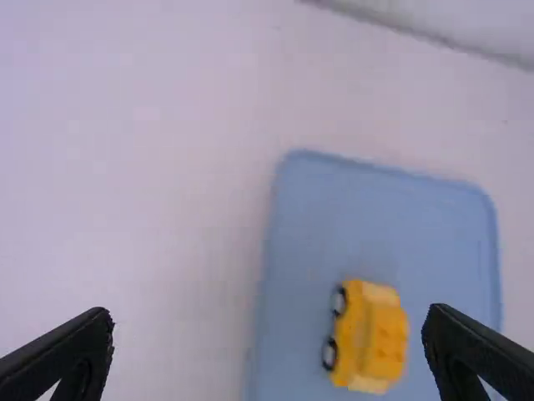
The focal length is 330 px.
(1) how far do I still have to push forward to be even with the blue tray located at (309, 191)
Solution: 0.249 m
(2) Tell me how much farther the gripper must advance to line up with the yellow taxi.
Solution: 0.124 m
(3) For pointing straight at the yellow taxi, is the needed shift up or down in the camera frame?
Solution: down
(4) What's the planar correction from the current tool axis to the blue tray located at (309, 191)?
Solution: 0.042 m right; 0.067 m down
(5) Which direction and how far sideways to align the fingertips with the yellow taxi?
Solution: 0.086 m right
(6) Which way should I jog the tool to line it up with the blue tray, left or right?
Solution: right
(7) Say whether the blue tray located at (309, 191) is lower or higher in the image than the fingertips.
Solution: higher
